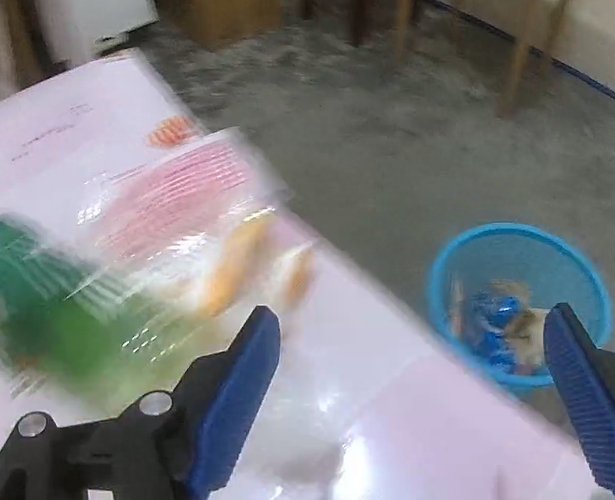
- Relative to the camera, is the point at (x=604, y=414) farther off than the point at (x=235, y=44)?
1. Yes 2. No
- 2
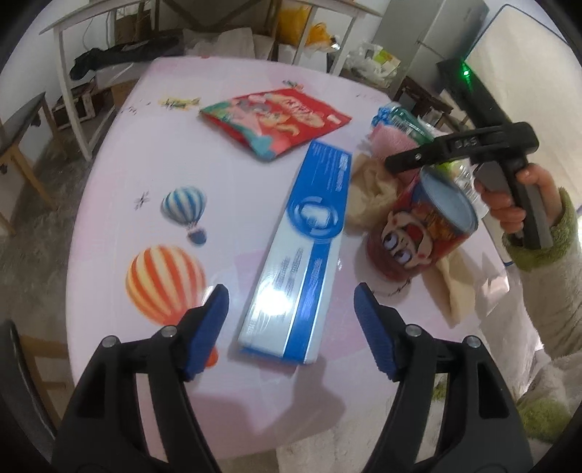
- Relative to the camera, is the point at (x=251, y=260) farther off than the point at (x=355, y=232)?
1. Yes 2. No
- 2
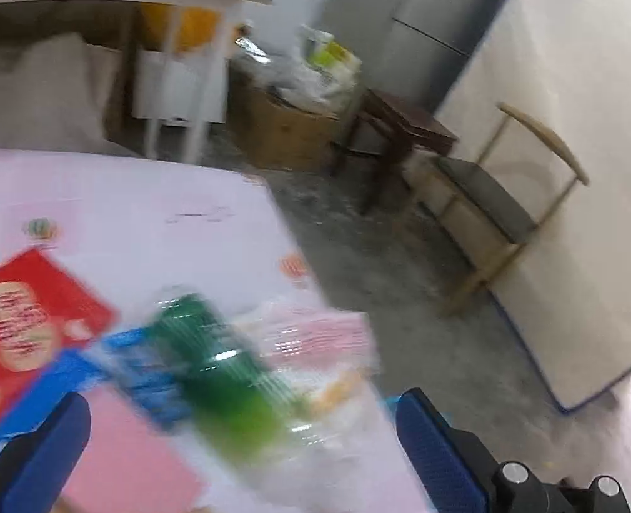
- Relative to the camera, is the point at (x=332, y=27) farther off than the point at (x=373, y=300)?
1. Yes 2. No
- 1
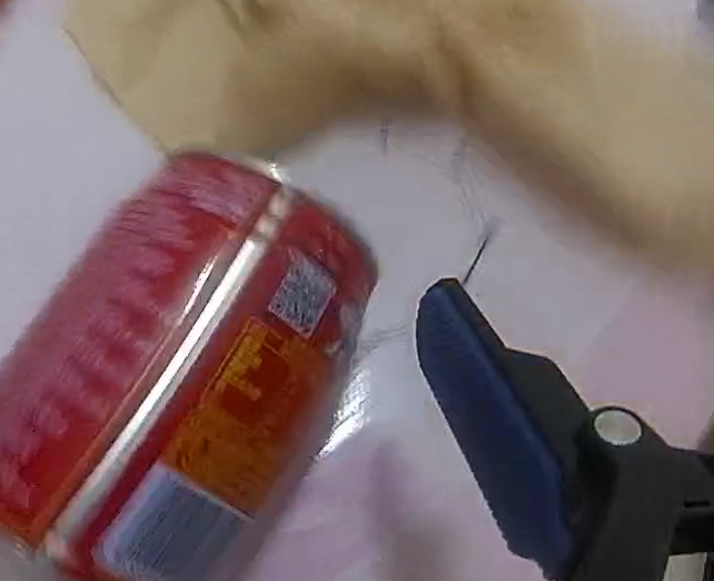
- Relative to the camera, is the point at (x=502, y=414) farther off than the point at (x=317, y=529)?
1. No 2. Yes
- 1
